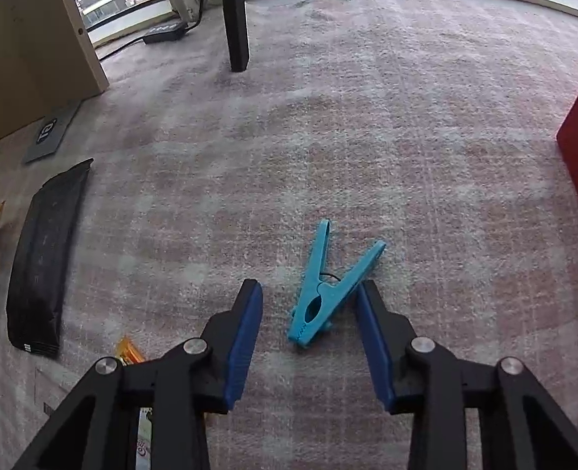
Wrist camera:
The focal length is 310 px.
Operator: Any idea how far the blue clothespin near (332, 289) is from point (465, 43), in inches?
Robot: 8.7 inches
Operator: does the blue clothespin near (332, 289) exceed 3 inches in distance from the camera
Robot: Yes
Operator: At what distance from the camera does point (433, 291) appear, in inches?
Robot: 4.8 inches
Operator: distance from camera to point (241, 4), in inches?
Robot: 7.0 inches
